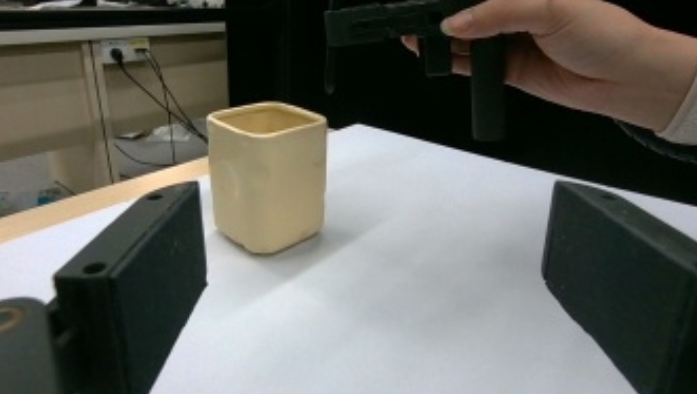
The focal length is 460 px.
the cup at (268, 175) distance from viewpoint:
0.35 m
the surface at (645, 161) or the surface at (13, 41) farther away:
The surface at (13, 41)
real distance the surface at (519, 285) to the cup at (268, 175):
0.22 m
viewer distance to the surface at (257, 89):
1.54 m
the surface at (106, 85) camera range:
1.53 m
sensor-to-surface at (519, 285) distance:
0.37 m
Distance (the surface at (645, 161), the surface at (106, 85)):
1.58 m
